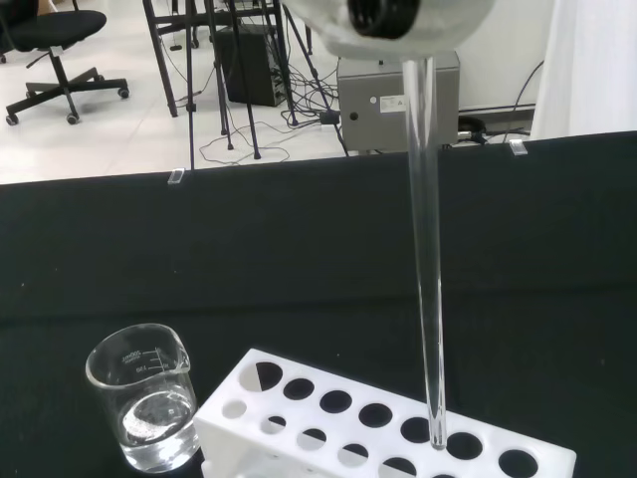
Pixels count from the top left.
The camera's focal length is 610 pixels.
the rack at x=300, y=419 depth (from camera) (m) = 0.39
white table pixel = no white table in this image
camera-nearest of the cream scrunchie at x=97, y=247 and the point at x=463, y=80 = not visible
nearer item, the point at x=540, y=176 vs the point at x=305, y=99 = point at x=540, y=176
